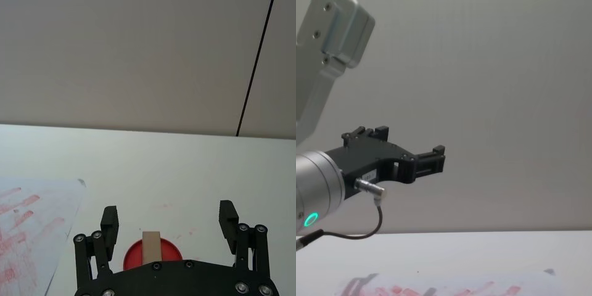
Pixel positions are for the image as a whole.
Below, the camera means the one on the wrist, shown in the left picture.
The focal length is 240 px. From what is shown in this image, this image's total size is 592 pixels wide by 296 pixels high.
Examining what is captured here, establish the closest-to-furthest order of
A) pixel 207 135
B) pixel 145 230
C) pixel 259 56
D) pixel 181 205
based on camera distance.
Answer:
pixel 145 230 < pixel 181 205 < pixel 259 56 < pixel 207 135

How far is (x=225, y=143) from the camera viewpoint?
0.440 m

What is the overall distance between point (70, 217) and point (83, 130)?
198 mm

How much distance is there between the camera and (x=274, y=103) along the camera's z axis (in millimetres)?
413

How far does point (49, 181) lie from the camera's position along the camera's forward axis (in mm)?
366

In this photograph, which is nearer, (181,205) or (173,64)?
(181,205)

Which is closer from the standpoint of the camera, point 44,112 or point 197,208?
point 197,208

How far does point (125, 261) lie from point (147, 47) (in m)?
0.305

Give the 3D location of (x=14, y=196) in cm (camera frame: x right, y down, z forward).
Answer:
(-18.3, 6.6, 34.2)

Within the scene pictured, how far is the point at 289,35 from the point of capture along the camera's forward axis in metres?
0.346

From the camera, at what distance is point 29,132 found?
46.5 cm

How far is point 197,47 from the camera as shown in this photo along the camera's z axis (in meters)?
0.371

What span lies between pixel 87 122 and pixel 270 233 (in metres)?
0.364

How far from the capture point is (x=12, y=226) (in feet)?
1.002

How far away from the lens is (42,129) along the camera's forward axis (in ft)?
1.552

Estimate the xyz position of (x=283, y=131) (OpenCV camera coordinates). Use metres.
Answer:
(0.257, -0.032, 0.445)

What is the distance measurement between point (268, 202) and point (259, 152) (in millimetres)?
115
